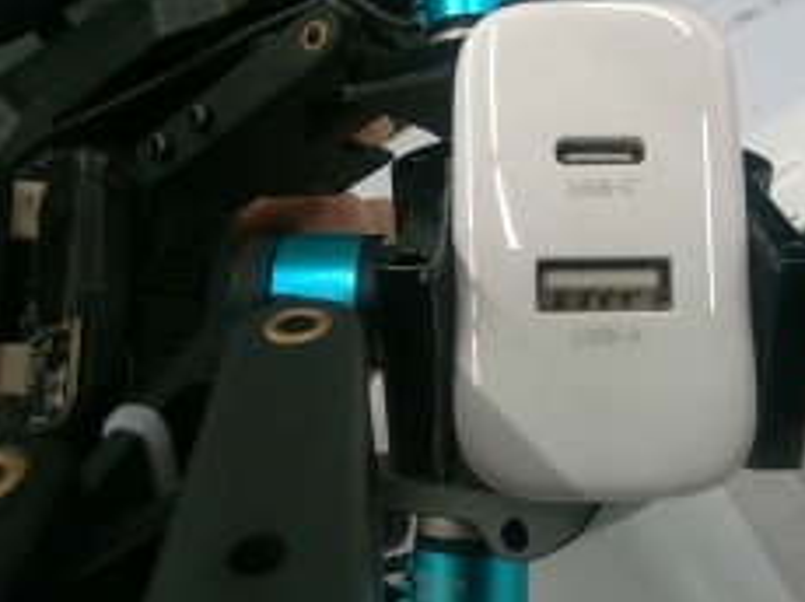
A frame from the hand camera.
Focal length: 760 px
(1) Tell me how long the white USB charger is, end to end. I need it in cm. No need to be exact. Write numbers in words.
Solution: Five centimetres
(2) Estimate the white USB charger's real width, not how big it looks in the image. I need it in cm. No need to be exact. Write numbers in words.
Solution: Three centimetres
